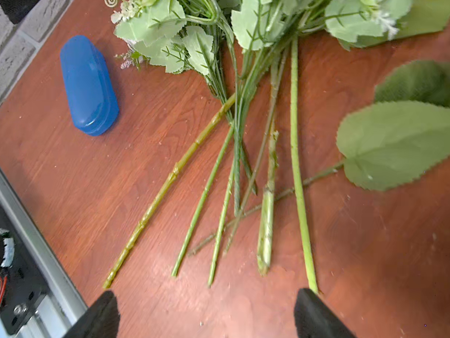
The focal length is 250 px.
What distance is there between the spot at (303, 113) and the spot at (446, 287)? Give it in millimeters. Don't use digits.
One hundred seventy-two millimetres
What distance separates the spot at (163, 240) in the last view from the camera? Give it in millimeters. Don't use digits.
Two hundred seventy-five millimetres
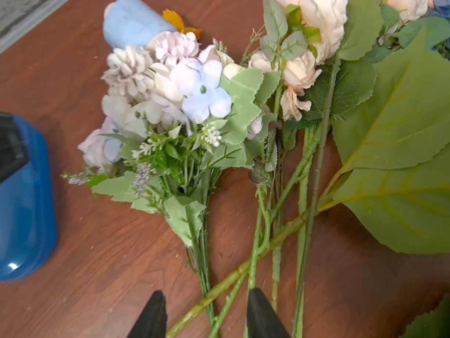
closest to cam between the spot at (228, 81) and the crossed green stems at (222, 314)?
The spot at (228, 81)
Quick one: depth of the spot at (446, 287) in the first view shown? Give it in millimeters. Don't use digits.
Two hundred two millimetres
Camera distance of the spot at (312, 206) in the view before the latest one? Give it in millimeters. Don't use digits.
Two hundred forty millimetres
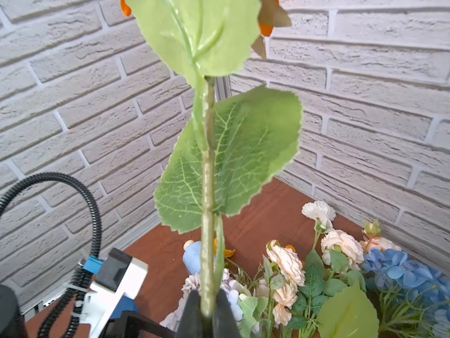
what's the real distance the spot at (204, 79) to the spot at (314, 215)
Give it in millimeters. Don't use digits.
Five hundred seventy millimetres
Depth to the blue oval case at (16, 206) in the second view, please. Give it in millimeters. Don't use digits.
Two hundred sixteen millimetres
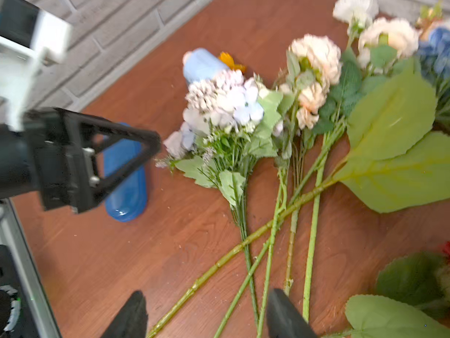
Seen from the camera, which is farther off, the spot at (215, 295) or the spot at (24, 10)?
The spot at (215, 295)
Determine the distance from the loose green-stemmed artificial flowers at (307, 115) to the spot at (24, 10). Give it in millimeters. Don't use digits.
Three hundred ten millimetres
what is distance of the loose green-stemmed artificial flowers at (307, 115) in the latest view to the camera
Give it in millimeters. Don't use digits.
Three hundred thirty-eight millimetres
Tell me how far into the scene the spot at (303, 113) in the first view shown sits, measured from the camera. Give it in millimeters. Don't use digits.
Two hundred sixty-four millimetres
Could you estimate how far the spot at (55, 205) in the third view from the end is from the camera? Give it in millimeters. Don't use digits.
Two hundred fifty-four millimetres
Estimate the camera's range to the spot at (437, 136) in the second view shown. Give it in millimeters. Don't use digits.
Two hundred two millimetres
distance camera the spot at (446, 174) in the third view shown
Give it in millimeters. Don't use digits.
Four hundred twenty-eight millimetres
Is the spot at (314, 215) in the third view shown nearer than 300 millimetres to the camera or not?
No
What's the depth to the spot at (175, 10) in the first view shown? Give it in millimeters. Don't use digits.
Two hundred nine millimetres
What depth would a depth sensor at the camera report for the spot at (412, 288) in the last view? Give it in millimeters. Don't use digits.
Two hundred eighty millimetres
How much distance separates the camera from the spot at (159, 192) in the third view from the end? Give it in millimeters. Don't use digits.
Two hundred twenty-five millimetres
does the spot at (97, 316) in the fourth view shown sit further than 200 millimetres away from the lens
Yes
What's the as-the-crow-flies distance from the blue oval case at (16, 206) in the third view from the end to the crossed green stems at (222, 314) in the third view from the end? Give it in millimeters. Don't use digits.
Two hundred seven millimetres
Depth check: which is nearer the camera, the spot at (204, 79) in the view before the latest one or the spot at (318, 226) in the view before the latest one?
The spot at (204, 79) in the view before the latest one
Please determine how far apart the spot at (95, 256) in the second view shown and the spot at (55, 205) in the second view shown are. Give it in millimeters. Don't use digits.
Seventy-one millimetres
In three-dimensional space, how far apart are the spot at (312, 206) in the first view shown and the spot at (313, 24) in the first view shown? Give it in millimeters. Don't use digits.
One hundred fifty-five millimetres
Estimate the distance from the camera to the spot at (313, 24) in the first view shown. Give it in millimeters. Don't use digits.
Two hundred twenty-five millimetres
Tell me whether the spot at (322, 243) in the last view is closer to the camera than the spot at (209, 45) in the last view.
Yes
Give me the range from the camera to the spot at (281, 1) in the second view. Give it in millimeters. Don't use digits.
Two hundred ten millimetres
